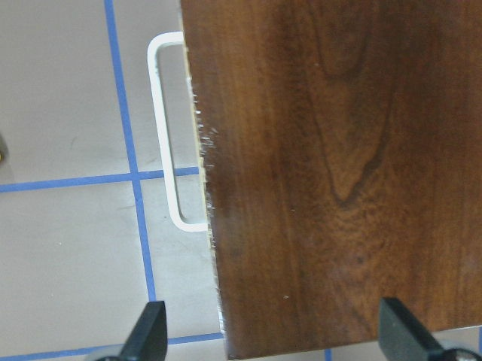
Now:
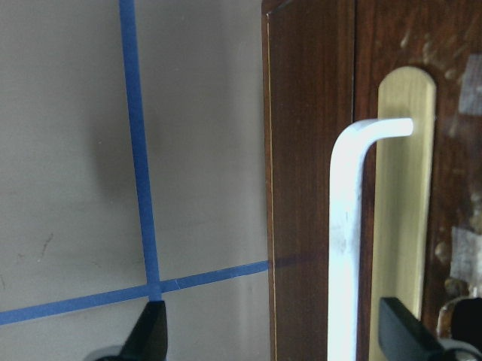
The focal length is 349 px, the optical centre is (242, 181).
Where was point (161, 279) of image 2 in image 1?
[139, 170]
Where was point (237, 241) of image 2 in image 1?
[188, 149]
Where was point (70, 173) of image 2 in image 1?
[84, 101]
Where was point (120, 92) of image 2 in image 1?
[109, 53]
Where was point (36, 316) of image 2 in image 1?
[69, 184]
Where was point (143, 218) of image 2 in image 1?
[126, 130]
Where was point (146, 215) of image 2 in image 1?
[127, 128]
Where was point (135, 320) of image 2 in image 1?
[124, 195]
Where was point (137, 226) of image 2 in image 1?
[122, 135]
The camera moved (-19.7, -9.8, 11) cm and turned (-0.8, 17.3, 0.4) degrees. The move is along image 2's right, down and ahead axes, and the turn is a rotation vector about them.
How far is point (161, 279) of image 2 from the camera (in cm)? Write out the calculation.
Match in image 1: (139, 170)
Lens distortion: small
Without the rotation = (139, 170) rotated by (0.8, -17.3, -0.4) degrees = (9, 164)
Parallax in x = 9 - 161 = -152 px
Pixels from centre = 9 - 242 = -233 px
Depth = (focal length * move right - pixels from centre * move ahead) / parallax = (349 * (-19.7) - (-233) * 11) / (-152) = (-6875.3 - (-2563)) / (-152) = -4312.3 / (-152) = 28.4 cm
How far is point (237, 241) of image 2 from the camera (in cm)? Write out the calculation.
Match in image 1: (188, 149)
Lens distortion: small
Without the rotation = (188, 149) rotated by (0.8, -17.3, -0.4) degrees = (71, 141)
Parallax in x = 71 - 237 = -166 px
Pixels from centre = 71 - 242 = -171 px
Depth = (focal length * move right - pixels from centre * move ahead) / parallax = (349 * (-19.7) - (-171) * 11) / (-166) = (-6875.3 - (-1881)) / (-166) = -4994.3 / (-166) = 30.1 cm
